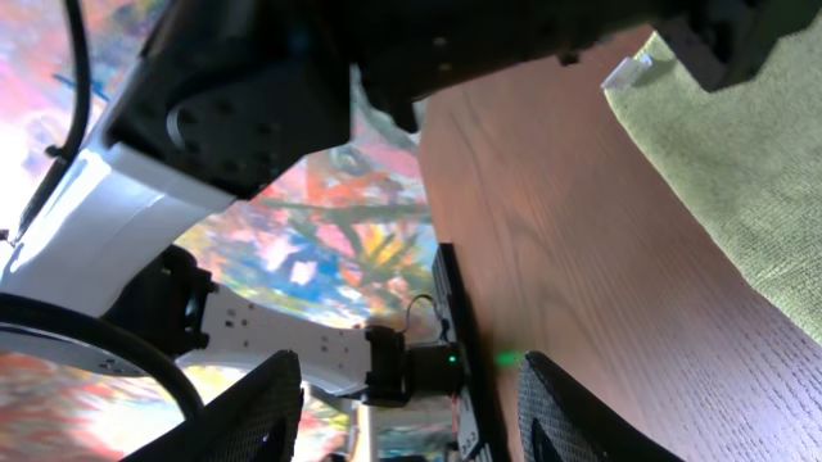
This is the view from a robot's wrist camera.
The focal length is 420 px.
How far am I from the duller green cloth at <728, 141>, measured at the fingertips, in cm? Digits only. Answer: 21.2
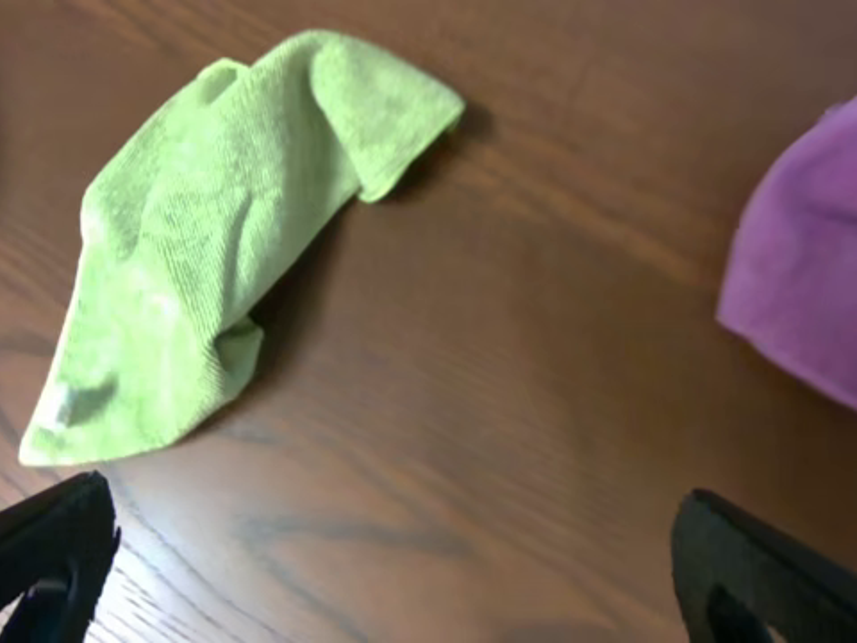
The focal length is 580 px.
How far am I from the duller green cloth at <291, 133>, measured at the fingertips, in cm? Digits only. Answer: 24.1
